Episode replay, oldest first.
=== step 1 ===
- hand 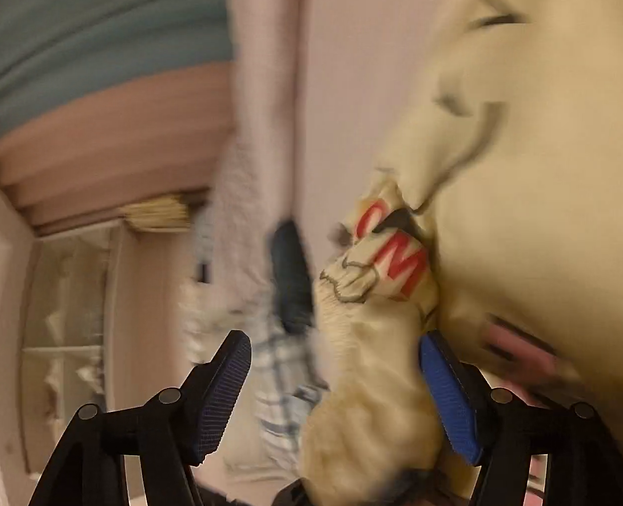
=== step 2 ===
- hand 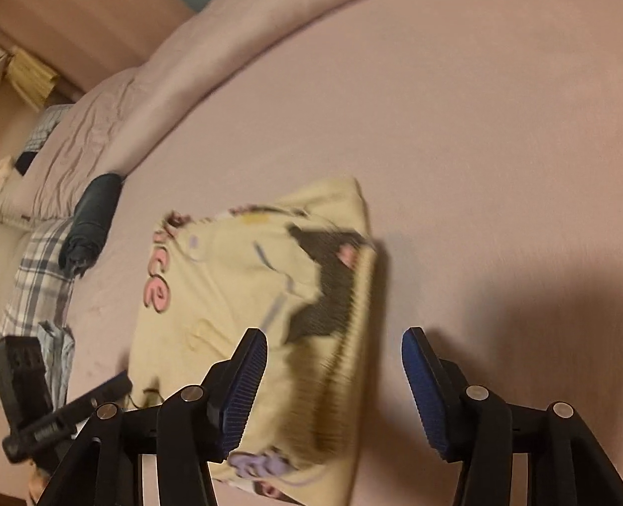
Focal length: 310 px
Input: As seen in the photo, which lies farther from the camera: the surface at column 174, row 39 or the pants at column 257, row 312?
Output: the surface at column 174, row 39
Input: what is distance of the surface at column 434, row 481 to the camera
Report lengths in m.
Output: 0.09 m
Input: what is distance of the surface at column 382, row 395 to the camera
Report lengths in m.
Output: 0.12 m
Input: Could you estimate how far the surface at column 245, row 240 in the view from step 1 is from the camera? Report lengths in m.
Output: 1.14 m
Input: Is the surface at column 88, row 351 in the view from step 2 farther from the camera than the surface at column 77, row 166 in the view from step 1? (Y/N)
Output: N
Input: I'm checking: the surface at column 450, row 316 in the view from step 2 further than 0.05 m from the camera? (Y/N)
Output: Y
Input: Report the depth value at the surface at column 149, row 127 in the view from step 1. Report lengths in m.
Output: 1.27 m
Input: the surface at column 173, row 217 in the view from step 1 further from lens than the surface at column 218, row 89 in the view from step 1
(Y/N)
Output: Y
